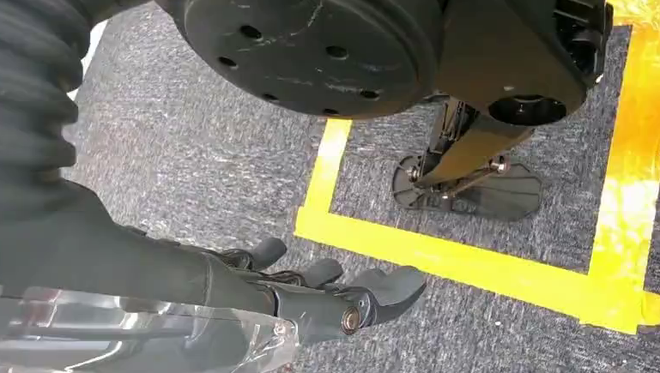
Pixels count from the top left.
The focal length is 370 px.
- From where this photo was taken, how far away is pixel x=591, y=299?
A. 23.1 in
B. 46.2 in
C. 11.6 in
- A.
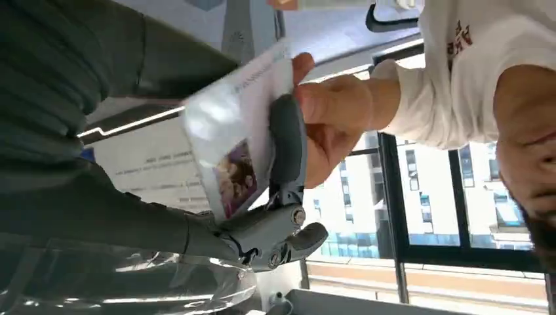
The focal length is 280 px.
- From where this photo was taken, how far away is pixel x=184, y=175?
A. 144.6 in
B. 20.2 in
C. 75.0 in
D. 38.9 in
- A.
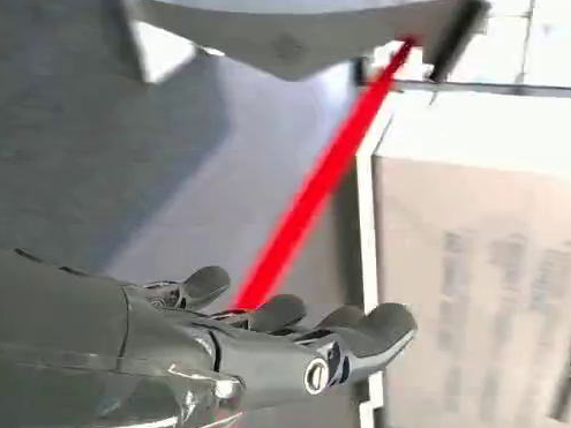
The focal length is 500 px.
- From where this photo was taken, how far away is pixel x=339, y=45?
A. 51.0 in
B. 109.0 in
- A.
